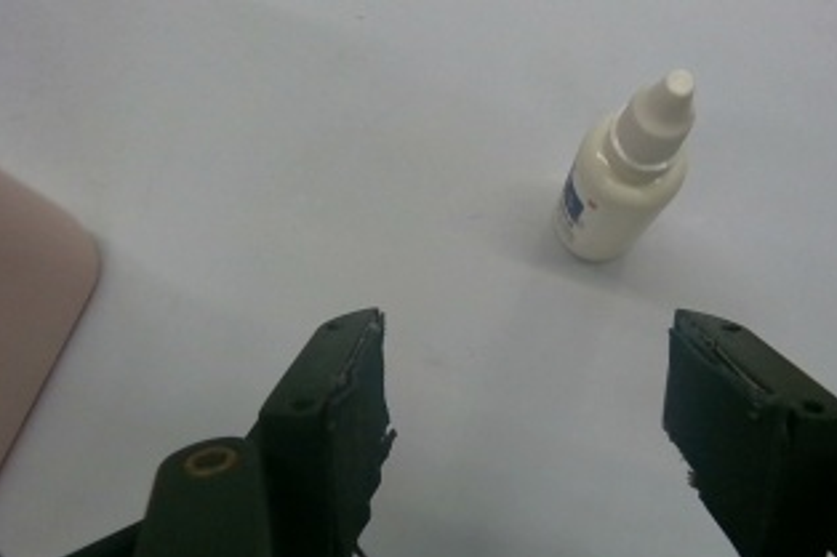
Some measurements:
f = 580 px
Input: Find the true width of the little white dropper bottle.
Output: Best guess: 30 millimeters.
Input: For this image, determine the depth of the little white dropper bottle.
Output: 156 millimeters from the camera.
